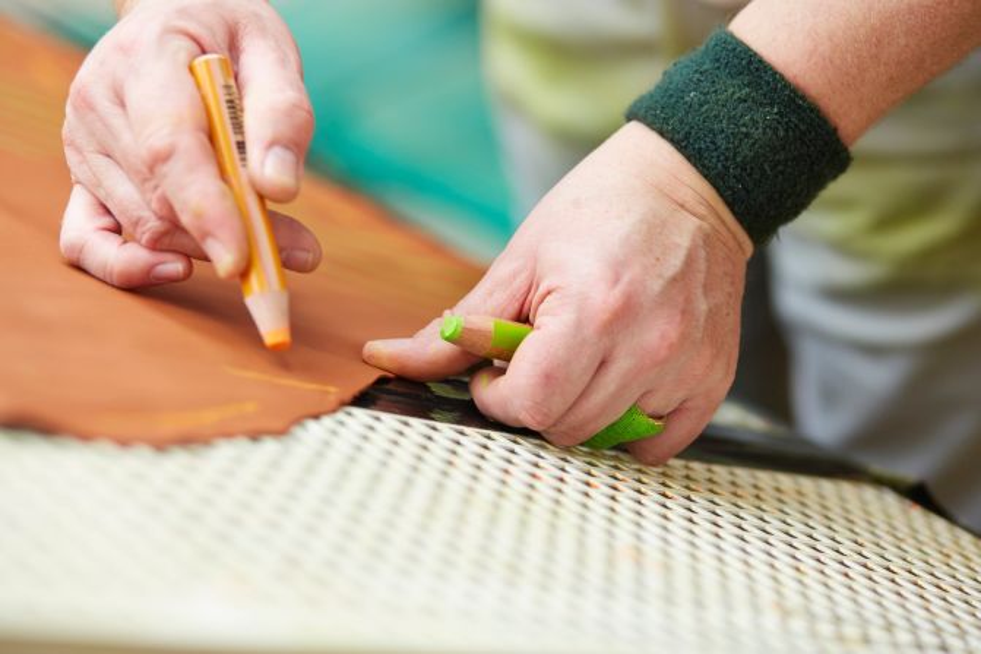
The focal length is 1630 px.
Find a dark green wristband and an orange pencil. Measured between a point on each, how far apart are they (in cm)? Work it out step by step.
Dark green wristband: at (744, 132), depth ~ 63.7 cm
Orange pencil: at (246, 198), depth ~ 58.3 cm
Offset across the image ~ 19.0 cm
Depth offset = 63.7 - 58.3 = 5.4 cm
Distance = sqrt(offset across the image**2 + depth offset**2) = sqrt(19.0**2 + 5.4**2) = 19.8 cm
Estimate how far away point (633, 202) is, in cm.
63.3
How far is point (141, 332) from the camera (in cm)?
58.6
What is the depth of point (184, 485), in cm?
51.8
